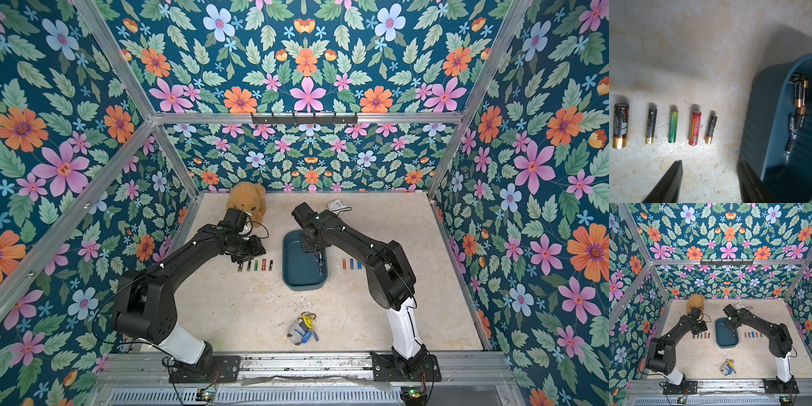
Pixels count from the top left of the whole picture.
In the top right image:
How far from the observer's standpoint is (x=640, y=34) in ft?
0.429

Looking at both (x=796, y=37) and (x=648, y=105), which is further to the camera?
(x=796, y=37)

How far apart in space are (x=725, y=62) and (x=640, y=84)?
116mm

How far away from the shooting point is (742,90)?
0.187 meters

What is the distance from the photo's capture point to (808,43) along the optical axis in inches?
8.46

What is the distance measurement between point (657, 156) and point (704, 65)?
0.138 m

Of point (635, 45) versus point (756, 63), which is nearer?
point (635, 45)

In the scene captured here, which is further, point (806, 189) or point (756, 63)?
point (806, 189)

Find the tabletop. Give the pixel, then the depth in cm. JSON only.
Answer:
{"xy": [713, 52], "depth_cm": 16.0}

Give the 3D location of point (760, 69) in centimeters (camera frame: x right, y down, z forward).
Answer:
(8.4, -5.1, 19.0)

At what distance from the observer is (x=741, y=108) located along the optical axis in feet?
0.639

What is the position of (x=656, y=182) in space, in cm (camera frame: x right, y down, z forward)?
(-8.1, 11.3, 17.2)

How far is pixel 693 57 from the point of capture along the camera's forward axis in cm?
15.4

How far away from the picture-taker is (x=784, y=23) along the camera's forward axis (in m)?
0.189

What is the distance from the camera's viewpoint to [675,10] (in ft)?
0.450

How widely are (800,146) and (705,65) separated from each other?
26.1 centimetres

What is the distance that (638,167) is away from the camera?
0.523ft

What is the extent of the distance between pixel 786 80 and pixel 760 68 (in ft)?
0.217
